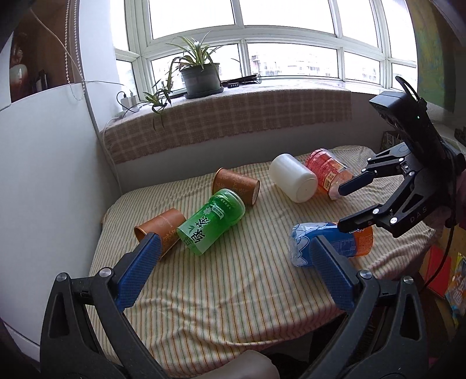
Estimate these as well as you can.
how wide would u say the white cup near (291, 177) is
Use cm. 6.6 cm
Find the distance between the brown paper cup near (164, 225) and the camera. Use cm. 27.7 cm
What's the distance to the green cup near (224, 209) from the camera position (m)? 0.292 m
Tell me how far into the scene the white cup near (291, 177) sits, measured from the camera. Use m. 0.331 m
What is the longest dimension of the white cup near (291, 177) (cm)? 11.1 cm
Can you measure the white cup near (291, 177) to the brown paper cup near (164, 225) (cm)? 24.6 cm
